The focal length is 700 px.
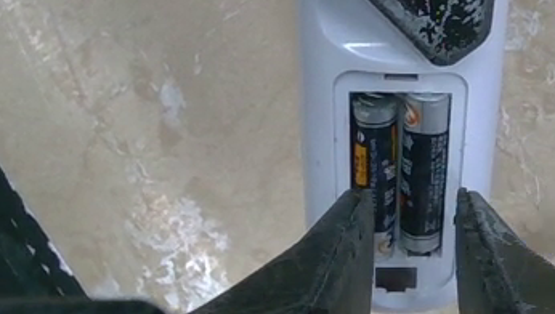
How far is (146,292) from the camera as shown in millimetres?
313

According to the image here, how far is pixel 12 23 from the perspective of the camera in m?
0.307

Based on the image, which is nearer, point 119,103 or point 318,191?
point 318,191

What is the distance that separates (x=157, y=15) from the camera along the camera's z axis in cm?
30.0

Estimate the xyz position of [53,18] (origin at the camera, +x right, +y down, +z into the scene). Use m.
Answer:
(-0.090, -0.058, 0.305)

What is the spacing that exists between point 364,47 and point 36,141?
0.210 metres

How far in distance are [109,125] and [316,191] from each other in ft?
0.551

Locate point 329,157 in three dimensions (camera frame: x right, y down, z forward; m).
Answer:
(0.011, 0.000, 0.151)

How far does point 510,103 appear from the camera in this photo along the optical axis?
0.287 meters

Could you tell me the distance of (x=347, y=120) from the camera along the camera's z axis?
144 millimetres

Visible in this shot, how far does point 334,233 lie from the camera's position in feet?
0.371

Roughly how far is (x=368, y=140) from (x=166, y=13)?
0.579 ft

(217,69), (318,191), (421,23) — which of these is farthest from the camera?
(217,69)

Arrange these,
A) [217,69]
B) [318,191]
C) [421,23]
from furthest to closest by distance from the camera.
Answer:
[217,69]
[318,191]
[421,23]

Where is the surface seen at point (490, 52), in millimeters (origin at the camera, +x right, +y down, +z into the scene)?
(42, -21, 133)

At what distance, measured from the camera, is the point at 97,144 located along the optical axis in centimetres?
30.8

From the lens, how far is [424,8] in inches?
4.75

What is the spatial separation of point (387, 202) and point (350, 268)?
0.051 metres

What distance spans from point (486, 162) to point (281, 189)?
15.9 cm

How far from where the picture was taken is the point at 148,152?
0.307 meters

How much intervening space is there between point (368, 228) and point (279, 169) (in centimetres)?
18.1

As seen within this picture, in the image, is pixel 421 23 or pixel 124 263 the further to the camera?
pixel 124 263

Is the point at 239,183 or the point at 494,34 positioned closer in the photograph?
the point at 494,34
